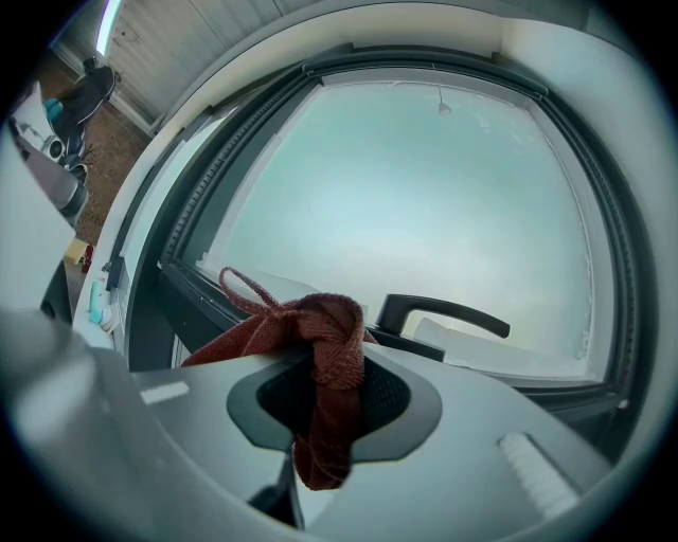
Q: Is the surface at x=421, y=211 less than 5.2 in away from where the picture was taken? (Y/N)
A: N.
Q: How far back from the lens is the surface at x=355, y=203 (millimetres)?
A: Around 231 mm.
